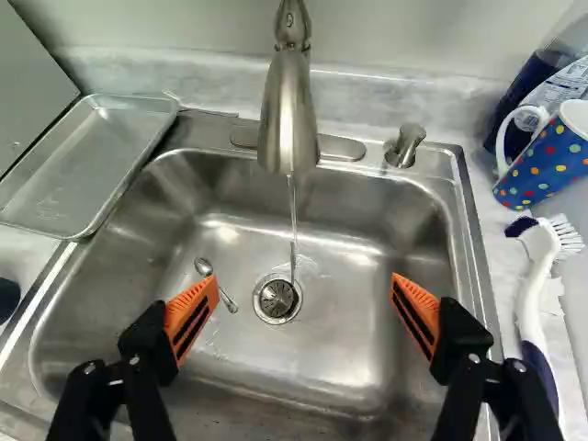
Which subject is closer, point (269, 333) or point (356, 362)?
point (356, 362)

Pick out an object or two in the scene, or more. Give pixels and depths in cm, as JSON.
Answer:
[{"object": "blue bottle", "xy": [542, 87], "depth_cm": 27.2}, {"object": "faucet", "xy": [289, 114], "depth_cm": 16.4}, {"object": "sink basin", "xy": [340, 353], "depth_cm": 44.8}, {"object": "spoon", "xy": [204, 266], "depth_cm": 52.0}, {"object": "white-handled brush", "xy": [533, 294], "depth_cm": 27.7}, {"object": "metal tray", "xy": [85, 169], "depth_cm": 39.8}]

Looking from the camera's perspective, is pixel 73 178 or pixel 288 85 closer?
pixel 288 85

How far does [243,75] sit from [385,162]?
1.016 ft

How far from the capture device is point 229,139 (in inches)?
16.95

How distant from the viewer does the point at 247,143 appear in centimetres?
41.8

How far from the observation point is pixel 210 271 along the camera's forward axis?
523 mm

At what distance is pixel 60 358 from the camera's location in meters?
0.289

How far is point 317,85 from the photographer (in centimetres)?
39.8

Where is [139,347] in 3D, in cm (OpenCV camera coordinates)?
(-7.8, 5.7, 10.4)

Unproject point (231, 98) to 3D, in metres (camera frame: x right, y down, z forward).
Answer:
(-0.146, -0.269, 0.448)

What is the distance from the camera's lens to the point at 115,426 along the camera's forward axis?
0.237m

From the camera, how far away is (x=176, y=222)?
495 mm

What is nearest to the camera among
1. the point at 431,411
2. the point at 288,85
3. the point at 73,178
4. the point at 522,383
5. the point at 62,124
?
the point at 522,383

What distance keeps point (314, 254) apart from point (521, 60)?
0.501m

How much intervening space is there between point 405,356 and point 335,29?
1.851 feet

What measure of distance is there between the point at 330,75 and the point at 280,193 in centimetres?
23.2

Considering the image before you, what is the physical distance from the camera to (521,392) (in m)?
0.087
